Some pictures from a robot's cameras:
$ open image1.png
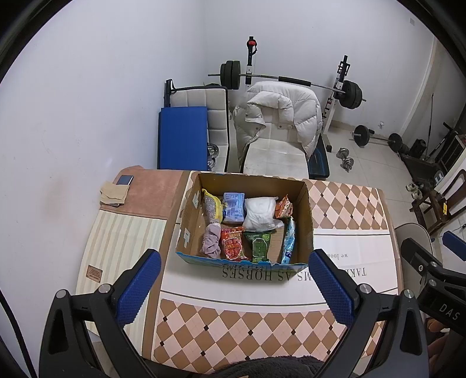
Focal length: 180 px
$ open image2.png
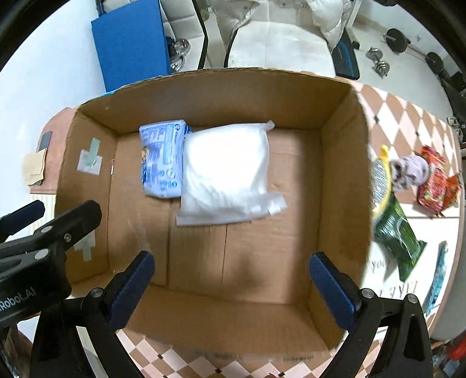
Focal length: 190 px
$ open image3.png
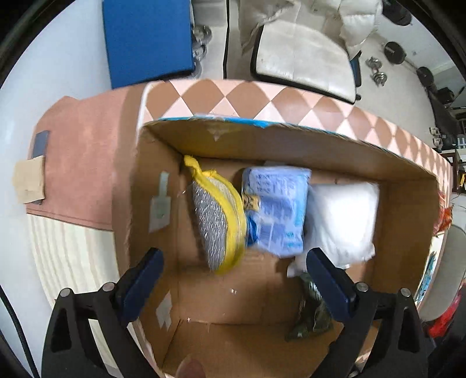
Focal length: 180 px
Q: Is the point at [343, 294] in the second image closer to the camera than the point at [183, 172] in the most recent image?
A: Yes
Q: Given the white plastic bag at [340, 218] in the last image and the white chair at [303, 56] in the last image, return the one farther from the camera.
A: The white chair
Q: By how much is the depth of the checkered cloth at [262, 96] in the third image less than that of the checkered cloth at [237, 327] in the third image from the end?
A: 15.7 cm
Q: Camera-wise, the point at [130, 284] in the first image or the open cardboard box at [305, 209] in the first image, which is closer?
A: The point at [130, 284] in the first image
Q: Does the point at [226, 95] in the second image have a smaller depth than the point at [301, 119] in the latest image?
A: Yes
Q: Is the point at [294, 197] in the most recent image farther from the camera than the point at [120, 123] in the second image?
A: No
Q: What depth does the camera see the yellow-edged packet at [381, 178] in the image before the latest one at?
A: 18.8 cm
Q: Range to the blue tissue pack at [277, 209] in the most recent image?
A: 17.4 cm
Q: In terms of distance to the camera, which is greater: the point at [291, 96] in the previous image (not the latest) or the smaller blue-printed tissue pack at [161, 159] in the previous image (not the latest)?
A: The smaller blue-printed tissue pack at [161, 159] in the previous image (not the latest)
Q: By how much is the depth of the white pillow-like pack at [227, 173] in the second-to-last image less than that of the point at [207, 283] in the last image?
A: 3.5 cm
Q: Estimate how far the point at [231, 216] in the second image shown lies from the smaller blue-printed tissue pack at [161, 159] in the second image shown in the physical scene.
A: 10.6 cm
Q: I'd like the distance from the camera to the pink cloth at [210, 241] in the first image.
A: 46.3 cm
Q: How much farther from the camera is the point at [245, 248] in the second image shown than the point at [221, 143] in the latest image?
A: 7.4 cm
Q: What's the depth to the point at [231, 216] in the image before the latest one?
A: 19.5 cm
